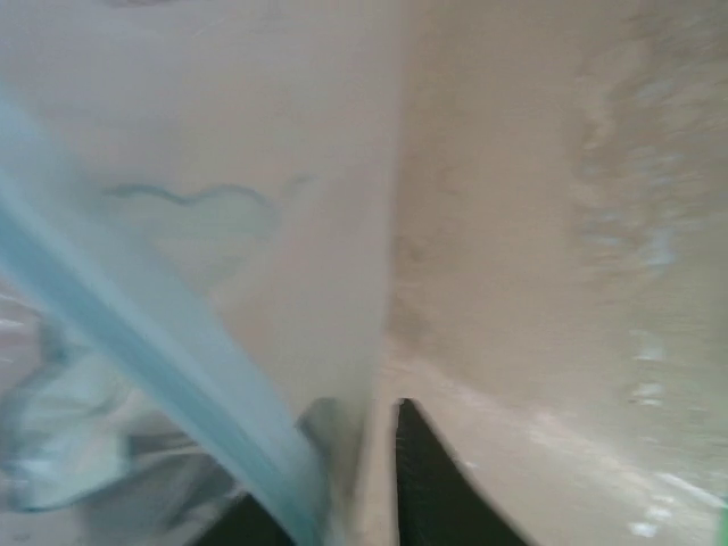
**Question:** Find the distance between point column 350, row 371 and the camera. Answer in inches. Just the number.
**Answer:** 13.1

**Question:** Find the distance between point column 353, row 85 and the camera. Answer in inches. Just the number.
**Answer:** 12.8

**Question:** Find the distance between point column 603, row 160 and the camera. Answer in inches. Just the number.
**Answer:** 8.6

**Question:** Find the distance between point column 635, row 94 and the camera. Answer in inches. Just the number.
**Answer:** 8.1

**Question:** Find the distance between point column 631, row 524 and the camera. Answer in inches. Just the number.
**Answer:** 8.5

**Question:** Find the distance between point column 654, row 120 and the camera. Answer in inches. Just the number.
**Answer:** 7.9

